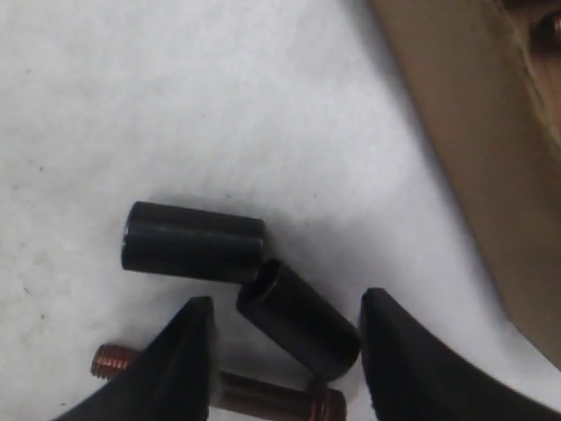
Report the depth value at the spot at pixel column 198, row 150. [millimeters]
Around 118 mm.
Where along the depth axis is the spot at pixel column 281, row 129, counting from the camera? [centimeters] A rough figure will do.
Around 12 cm.
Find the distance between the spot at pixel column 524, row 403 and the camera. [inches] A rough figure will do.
Around 3 in.
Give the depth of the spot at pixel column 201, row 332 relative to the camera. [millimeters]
Around 104 mm.
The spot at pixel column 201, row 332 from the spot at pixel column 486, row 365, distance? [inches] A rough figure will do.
Around 4 in.
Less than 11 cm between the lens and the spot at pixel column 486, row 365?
Nope.
